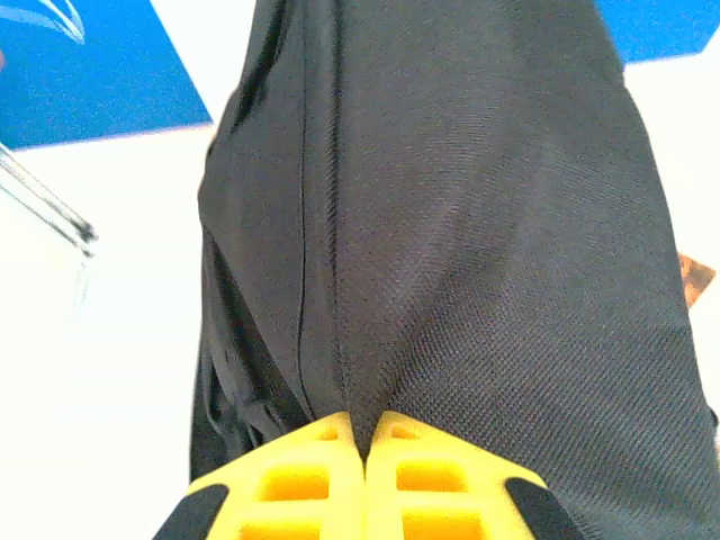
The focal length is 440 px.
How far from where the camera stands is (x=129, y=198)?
608mm

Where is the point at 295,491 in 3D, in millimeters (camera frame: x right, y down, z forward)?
(-11, 37, 73)

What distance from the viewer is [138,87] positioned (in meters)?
0.458

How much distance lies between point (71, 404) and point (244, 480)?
0.557 metres

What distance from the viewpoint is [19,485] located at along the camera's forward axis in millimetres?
471

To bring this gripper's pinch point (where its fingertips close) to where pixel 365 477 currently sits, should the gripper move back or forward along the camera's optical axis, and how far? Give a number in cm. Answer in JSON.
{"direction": "back", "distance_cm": 2.8}

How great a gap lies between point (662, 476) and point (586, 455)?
0.054 ft

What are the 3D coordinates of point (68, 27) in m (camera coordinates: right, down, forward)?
(-0.266, -0.218, 0.397)

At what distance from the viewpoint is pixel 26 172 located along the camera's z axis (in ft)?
1.800

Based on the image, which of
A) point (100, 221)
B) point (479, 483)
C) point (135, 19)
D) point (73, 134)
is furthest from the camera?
point (100, 221)

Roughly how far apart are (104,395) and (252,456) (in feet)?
1.729

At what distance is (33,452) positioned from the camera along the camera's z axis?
0.486 metres

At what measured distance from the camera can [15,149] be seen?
0.518m

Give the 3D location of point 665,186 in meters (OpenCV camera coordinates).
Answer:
(0.382, -0.102, 0.549)

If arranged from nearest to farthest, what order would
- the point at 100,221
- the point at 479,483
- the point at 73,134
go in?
the point at 479,483, the point at 73,134, the point at 100,221

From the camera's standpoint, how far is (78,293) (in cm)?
58.3

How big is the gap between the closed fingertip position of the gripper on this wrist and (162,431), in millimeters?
463

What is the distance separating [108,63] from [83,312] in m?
0.310

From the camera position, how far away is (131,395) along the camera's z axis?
0.501m

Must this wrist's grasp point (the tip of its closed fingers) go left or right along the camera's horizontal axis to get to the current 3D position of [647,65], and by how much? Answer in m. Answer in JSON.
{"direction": "right", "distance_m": 0.313}

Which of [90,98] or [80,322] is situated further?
[80,322]

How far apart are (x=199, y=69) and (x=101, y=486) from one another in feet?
1.453

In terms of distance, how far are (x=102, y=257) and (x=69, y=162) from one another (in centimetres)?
13.0

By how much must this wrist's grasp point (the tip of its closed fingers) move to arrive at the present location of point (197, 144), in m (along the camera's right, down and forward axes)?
(-0.200, -0.184, 0.440)

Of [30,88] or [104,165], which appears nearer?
[30,88]

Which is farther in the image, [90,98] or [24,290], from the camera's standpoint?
[24,290]

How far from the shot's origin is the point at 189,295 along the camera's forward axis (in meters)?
0.556
